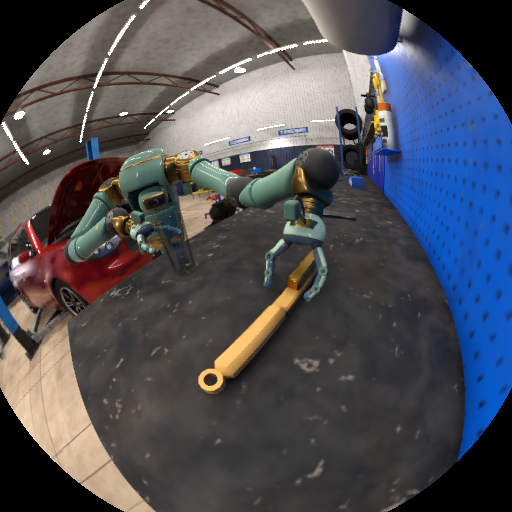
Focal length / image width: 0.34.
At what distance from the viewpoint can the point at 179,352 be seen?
0.565 ft

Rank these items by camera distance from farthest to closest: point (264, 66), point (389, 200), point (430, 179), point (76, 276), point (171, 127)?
point (171, 127)
point (264, 66)
point (76, 276)
point (389, 200)
point (430, 179)

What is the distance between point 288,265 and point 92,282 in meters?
1.614

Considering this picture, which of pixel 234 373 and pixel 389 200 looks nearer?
pixel 234 373

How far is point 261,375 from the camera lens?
0.144m

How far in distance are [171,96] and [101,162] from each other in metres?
8.804

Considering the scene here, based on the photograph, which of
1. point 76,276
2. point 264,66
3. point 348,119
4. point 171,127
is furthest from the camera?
point 171,127

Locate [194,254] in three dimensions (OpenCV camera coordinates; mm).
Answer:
(-147, -4, 397)

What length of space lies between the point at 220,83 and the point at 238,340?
10.281 meters

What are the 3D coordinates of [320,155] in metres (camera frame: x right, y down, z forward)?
(0.084, -0.131, 0.189)

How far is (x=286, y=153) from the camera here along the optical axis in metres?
6.307

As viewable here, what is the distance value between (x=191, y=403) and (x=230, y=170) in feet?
30.438

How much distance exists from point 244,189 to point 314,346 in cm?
33.8

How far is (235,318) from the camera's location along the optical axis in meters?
0.216

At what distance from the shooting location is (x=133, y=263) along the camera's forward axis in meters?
1.304

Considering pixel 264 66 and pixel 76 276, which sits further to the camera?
pixel 264 66

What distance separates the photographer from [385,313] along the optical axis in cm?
17.6

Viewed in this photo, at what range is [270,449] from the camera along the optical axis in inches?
2.99

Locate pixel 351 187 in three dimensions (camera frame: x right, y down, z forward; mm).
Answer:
(671, -481, 1027)

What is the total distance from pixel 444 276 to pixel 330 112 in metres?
7.329

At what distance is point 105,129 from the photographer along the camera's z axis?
18.059ft

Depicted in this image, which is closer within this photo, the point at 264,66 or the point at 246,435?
the point at 246,435

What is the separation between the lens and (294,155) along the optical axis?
243.19 inches
